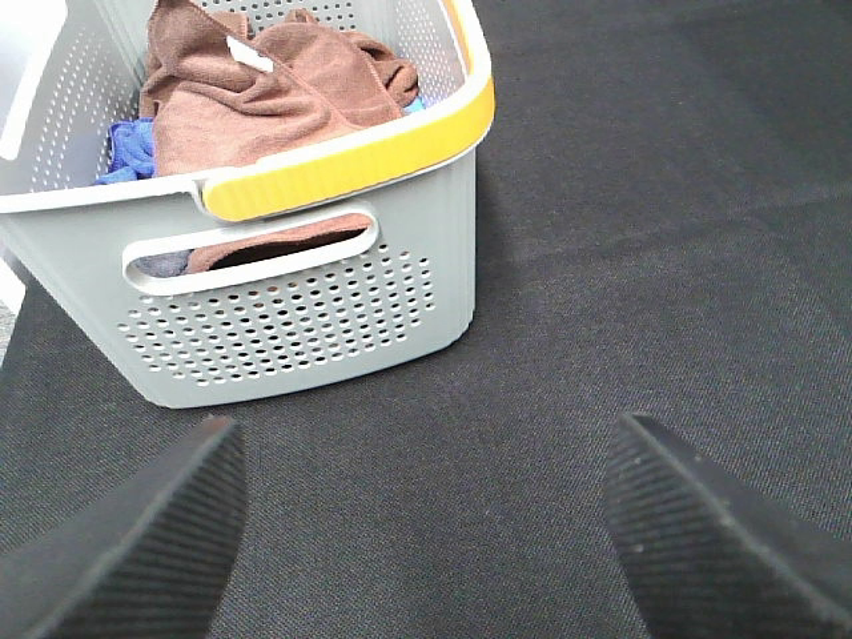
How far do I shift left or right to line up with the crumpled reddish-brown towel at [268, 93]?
Left: 4.3 inches.
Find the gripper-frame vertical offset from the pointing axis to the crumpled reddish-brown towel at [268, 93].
Up: 1.4 inches.
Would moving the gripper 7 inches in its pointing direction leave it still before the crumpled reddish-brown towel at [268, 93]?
Yes.
